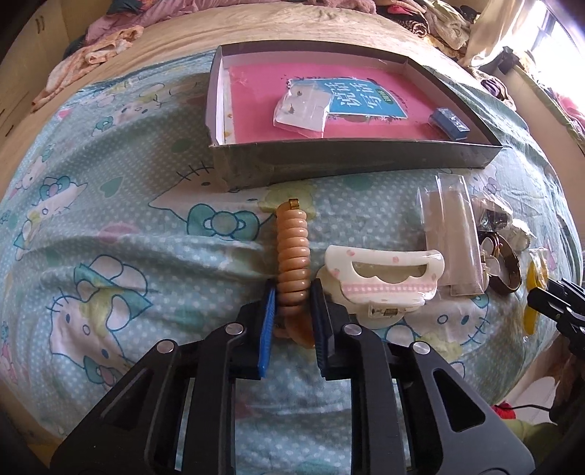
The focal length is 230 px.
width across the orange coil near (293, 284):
16 mm
